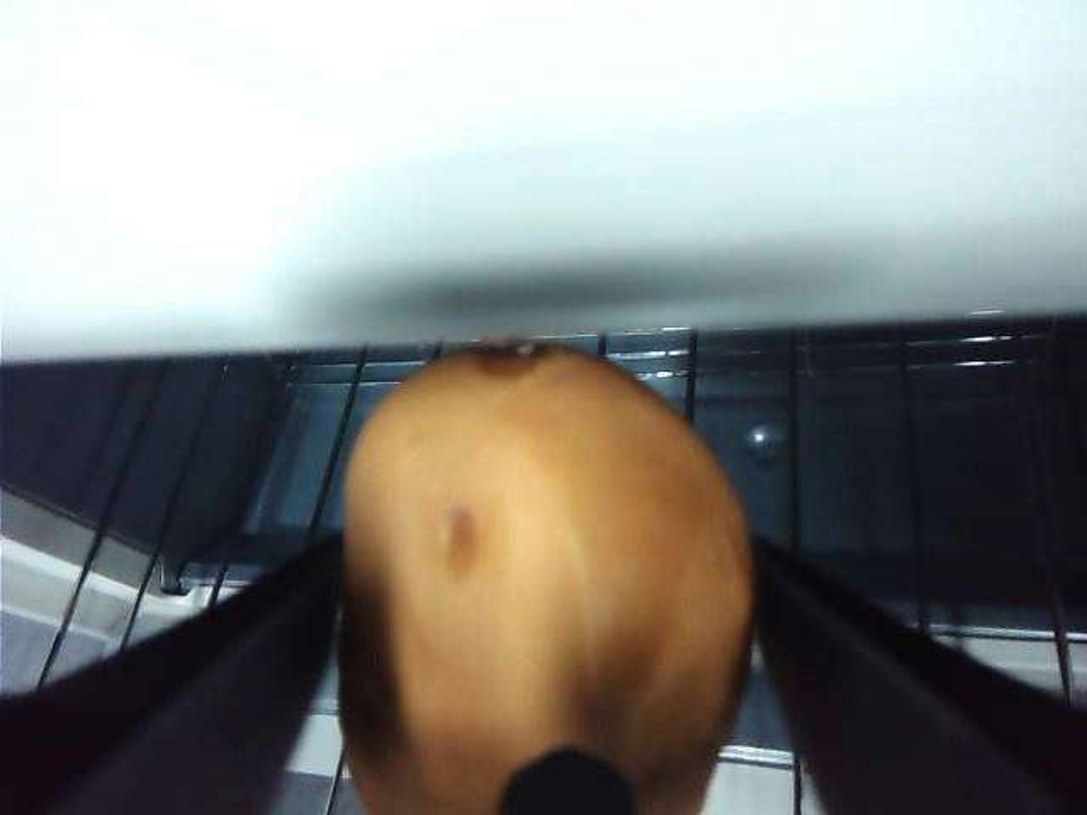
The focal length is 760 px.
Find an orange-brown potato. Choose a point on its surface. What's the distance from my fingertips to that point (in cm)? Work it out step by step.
Where the fingertips would meet: at (556, 553), depth: about 13.4 cm
Orange-brown potato: at (549, 556), depth: about 9.7 cm
Forward = object depth - fingertip depth = 9.7 - 13.4 = -3.7 cm
Right of the fingertips: about -0.1 cm
Down from the fingertips: about -0.7 cm
Distance = sqrt(forward^2 + right^2 + down^2) = sqrt((-3.7)^2 + (-0.1)^2 + (-0.7)^2) = 3.8 cm
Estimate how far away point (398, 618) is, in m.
0.103
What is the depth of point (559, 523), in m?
0.098
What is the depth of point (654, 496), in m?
0.104
